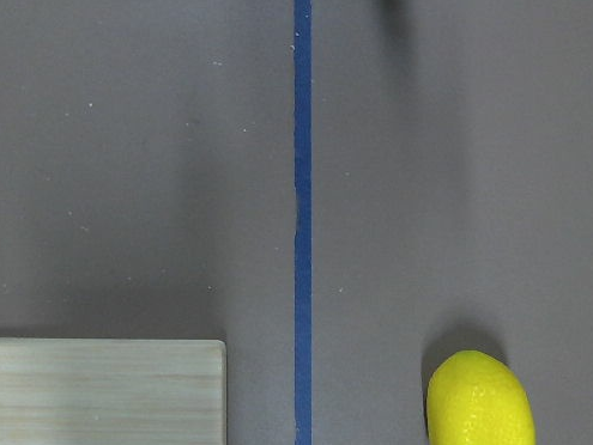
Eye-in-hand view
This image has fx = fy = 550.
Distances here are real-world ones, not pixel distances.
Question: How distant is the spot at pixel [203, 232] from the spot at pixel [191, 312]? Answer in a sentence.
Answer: I'd say 4.8 cm.

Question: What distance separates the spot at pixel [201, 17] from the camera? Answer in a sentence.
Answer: It's 32.8 cm away.

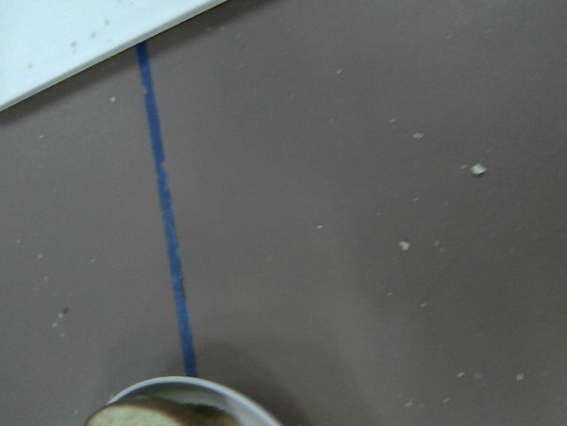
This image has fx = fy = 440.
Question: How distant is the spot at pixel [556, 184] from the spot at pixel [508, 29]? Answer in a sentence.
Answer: I'd say 8.9 cm.

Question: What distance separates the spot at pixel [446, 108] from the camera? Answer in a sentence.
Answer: It's 25.0 cm away.

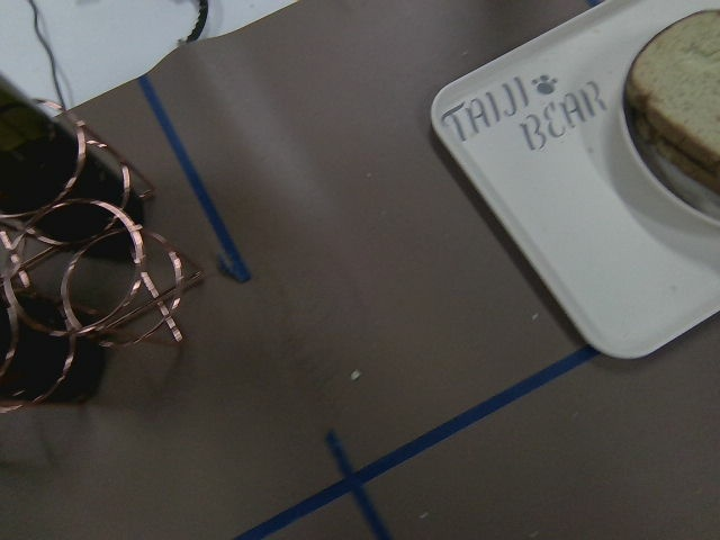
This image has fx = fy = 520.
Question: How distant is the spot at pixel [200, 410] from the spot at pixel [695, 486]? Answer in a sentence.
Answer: I'd say 36.3 cm.

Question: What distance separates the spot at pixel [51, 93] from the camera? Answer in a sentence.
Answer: It's 47.4 cm away.

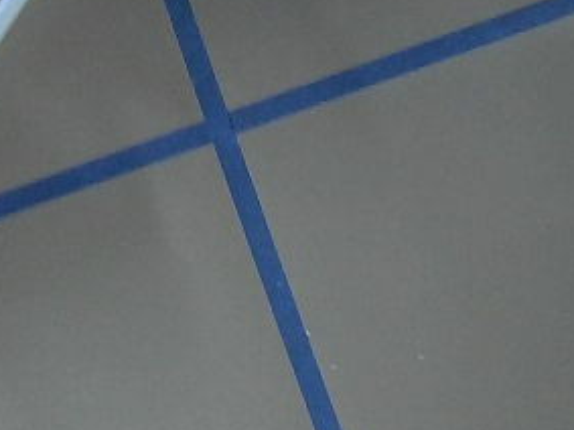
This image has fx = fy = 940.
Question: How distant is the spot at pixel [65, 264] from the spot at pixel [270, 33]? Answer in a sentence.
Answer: I'd say 12.6 cm.

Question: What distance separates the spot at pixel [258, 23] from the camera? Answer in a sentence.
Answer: It's 39.7 cm away.

